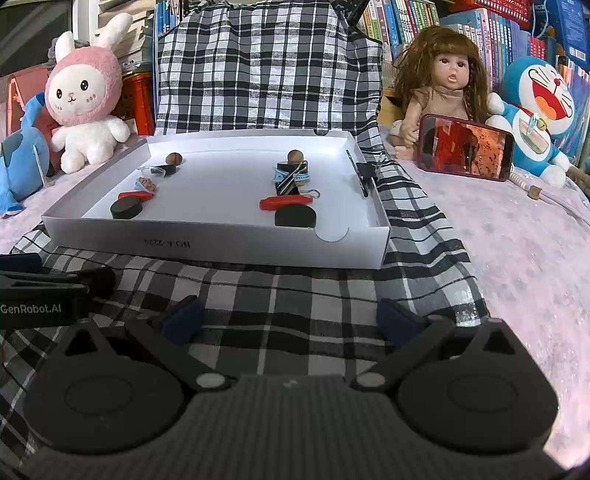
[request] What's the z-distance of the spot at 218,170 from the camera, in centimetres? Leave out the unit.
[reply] 31.5
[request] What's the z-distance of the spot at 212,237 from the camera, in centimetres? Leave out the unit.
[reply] 17.3
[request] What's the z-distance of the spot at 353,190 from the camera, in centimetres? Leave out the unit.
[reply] 26.1
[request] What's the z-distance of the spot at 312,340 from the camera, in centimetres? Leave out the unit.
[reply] 13.8
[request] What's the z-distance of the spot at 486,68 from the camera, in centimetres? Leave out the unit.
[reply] 37.6
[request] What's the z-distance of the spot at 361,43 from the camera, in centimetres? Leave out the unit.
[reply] 36.1
